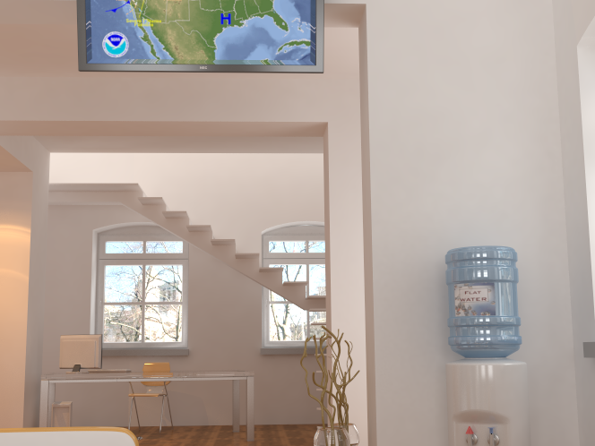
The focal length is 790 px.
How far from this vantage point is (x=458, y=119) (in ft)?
15.2

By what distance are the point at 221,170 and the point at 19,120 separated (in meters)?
4.29

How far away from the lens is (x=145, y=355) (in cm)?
1049

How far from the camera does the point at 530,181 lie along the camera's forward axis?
4.59 m

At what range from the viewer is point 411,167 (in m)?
4.56

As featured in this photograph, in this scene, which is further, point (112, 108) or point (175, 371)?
point (175, 371)

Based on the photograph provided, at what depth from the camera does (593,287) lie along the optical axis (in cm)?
420

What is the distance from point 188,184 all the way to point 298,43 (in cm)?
662

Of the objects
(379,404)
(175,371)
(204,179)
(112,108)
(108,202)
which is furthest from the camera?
(204,179)

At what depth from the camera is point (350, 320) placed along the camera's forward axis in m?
6.85

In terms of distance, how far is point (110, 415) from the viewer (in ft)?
34.2

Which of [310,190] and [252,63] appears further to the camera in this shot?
[310,190]

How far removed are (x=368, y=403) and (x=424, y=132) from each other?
5.26 ft

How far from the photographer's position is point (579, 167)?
4.37 metres

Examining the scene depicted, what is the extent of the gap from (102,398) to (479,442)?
7471 millimetres

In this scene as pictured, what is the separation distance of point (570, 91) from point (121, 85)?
4063 millimetres

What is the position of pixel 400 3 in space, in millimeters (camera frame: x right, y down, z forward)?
(613, -1303, 4724)

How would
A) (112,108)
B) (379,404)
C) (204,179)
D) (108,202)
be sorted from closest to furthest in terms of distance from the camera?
(379,404)
(112,108)
(108,202)
(204,179)

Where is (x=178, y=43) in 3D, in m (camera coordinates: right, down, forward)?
(-0.67, -1.02, 4.51)

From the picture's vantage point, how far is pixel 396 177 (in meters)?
4.55

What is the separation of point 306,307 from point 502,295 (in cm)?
619

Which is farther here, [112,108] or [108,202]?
[108,202]

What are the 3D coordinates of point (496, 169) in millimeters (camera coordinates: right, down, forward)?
(1149, -307, 4590)
